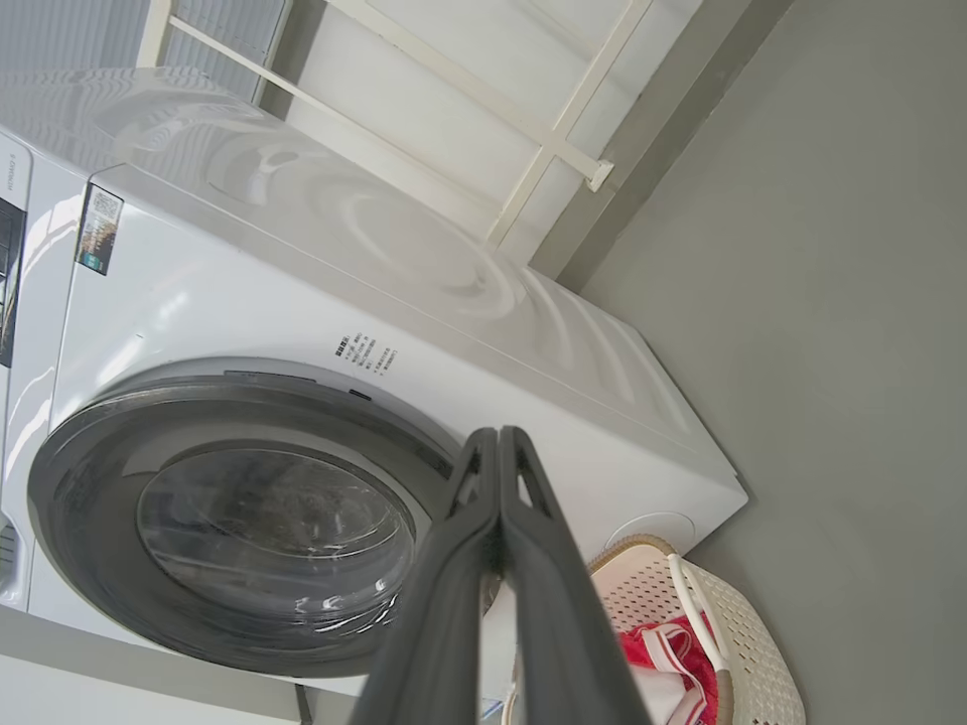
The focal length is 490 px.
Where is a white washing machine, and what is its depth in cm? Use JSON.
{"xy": [229, 343], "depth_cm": 41.9}
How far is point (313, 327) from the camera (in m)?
0.415
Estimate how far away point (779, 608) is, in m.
0.491
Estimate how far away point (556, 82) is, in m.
1.133
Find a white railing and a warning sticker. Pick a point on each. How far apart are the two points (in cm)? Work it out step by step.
White railing: pixel (547, 134), depth ≈ 111.0 cm
Warning sticker: pixel (373, 355), depth ≈ 42.9 cm
Difference in the image plane ≈ 56.6 cm
Depth difference = 111.0 − 42.9 = 68.1 cm
Distance = √(difference in the image plane² + depth difference²) = √(56.6² + 68.1²) = 88.6 cm
